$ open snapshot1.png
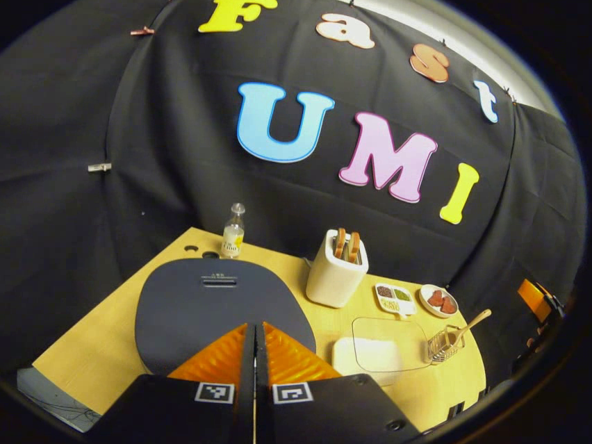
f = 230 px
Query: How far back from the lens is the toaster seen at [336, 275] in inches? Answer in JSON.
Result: {"result_in": 20.6}
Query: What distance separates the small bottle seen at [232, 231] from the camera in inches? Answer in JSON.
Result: {"result_in": 24.9}
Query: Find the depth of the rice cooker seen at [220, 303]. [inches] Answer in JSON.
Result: {"result_in": 8.9}
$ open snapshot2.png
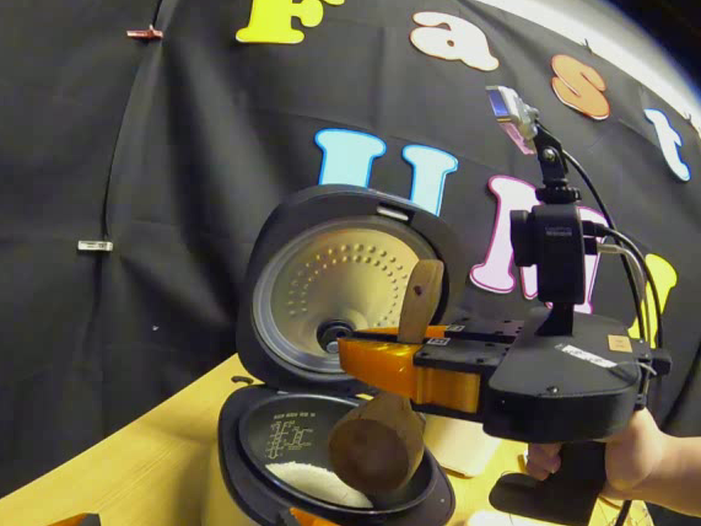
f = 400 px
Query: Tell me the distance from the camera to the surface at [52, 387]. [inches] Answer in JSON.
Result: {"result_in": 27.9}
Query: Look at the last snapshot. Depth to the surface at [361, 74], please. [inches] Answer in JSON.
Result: {"result_in": 36.0}
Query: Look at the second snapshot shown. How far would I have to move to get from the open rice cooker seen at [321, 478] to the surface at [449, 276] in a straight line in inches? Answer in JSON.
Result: {"result_in": 11.7}
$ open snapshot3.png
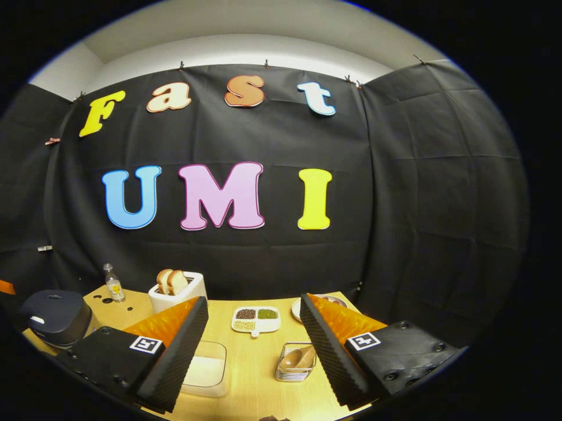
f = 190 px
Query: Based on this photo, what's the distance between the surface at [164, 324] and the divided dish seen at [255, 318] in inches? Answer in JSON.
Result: {"result_in": 22.1}
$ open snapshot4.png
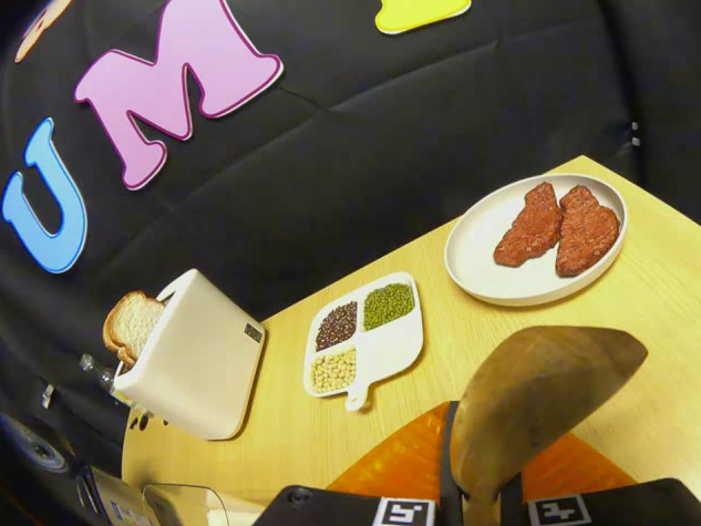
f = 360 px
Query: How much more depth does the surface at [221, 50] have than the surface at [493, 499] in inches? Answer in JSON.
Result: {"result_in": 14.6}
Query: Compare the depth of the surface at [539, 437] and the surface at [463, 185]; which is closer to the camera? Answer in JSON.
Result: {"result": "surface at [539, 437]"}
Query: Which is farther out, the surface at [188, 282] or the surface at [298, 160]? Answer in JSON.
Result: {"result": "surface at [298, 160]"}
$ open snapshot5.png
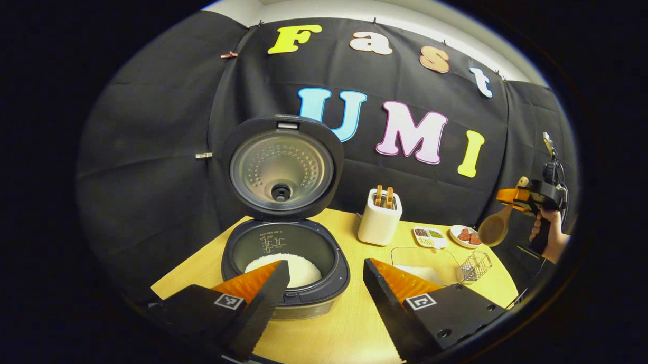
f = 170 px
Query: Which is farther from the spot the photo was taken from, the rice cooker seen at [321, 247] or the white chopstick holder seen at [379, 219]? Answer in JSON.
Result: {"result": "white chopstick holder"}
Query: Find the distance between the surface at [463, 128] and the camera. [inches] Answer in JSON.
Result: {"result_in": 23.6}
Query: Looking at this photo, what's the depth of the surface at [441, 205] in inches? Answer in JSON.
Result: {"result_in": 29.2}
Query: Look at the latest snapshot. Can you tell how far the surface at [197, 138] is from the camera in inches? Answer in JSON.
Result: {"result_in": 27.6}
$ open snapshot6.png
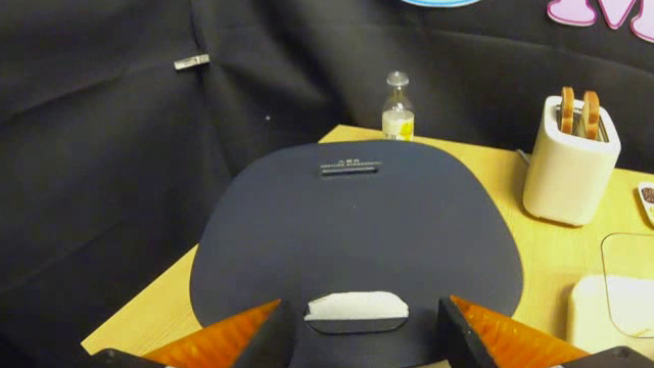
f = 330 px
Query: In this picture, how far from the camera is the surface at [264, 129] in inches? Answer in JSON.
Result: {"result_in": 37.4}
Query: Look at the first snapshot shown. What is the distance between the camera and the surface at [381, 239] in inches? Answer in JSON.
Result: {"result_in": 32.7}
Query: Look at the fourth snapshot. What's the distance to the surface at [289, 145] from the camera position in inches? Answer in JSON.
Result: {"result_in": 21.1}
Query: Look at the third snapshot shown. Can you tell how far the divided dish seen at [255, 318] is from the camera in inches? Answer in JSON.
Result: {"result_in": 20.8}
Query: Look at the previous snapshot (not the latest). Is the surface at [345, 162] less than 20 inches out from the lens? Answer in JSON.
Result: {"result": false}
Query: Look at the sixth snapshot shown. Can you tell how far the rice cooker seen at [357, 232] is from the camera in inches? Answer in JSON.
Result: {"result_in": 7.9}
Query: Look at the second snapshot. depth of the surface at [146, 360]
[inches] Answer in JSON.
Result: {"result_in": 35.3}
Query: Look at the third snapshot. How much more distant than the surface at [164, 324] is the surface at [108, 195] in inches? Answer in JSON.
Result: {"result_in": 20.2}
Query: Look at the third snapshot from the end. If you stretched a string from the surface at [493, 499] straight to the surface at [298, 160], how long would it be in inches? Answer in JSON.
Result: {"result_in": 21.9}
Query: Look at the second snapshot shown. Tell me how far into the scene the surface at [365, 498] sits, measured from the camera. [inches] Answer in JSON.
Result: {"result_in": 15.0}
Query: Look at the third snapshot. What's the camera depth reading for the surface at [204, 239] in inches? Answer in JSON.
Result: {"result_in": 28.6}
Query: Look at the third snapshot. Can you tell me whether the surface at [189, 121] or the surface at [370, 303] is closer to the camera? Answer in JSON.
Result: {"result": "surface at [189, 121]"}
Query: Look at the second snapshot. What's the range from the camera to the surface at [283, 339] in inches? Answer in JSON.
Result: {"result_in": 16.4}
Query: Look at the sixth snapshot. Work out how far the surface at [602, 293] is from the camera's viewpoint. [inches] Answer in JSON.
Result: {"result_in": 10.9}
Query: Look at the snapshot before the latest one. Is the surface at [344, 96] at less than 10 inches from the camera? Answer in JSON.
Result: {"result": false}
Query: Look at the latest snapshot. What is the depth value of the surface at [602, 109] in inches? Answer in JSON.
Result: {"result_in": 15.9}
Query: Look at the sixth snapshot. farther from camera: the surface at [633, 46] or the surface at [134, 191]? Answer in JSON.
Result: {"result": "surface at [134, 191]"}
